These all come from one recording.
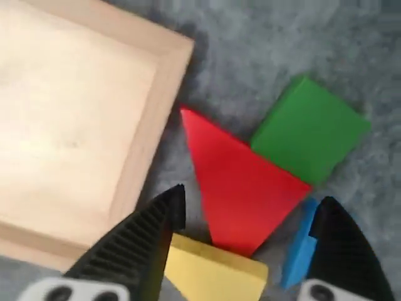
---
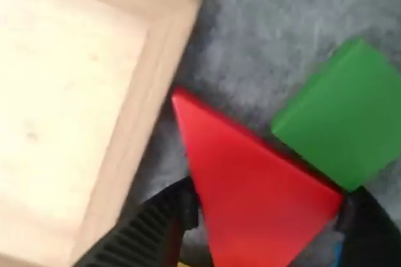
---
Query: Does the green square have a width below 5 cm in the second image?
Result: yep
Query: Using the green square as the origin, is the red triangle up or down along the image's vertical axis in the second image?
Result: down
